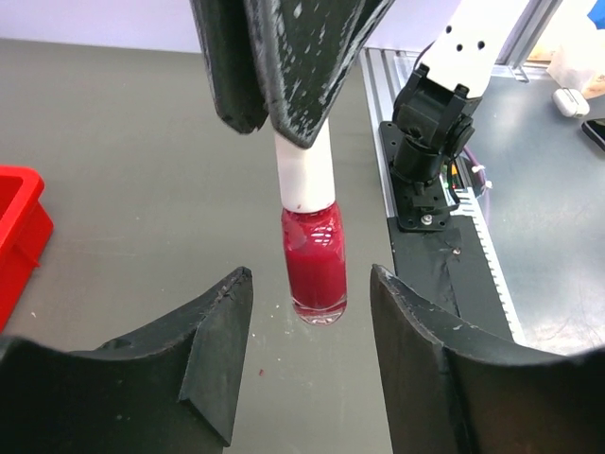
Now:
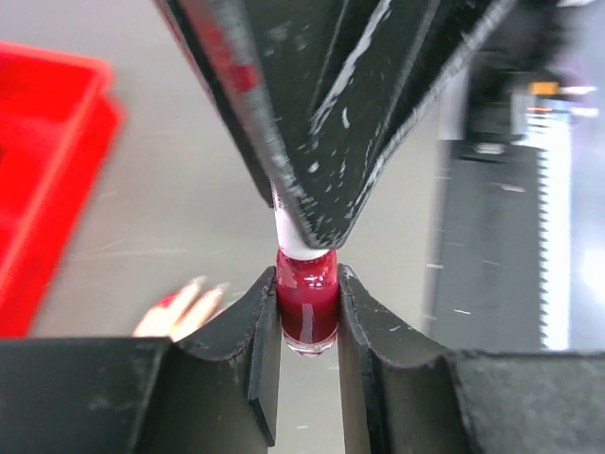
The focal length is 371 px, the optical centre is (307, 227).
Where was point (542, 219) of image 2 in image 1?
[493, 276]
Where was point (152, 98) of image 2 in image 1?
[90, 204]
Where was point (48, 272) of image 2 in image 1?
out of view
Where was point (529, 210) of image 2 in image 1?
[482, 269]
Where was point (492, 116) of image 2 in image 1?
[428, 193]
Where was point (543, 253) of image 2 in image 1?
[503, 306]
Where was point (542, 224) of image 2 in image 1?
[494, 280]
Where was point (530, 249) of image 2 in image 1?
[493, 304]
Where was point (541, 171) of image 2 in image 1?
[478, 235]
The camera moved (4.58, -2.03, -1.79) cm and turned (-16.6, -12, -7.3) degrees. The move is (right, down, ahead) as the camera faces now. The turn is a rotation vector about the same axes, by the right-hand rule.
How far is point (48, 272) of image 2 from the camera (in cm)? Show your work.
Match in image 1: out of view, so can't triangulate
Depth ≈ 39.1 cm
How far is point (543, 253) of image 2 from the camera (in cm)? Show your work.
Match in image 1: (503, 306)
Lens distortion: small
With the camera's turn undone = (503, 306) rotated by (16.6, 12, 7.3) degrees = (601, 233)
Shift in x = 601 − 543 = 58 px
Pixels from centre = 601 − 307 = 294 px
Depth = (focal length × move right − pixels from centre × move ahead) ÷ shift = (371 × 4.58 − 294 × (-1.79)) ÷ 58 = (1699.18 − (-526.26)) ÷ 58 = 2225.44 ÷ 58 = 38.4 cm
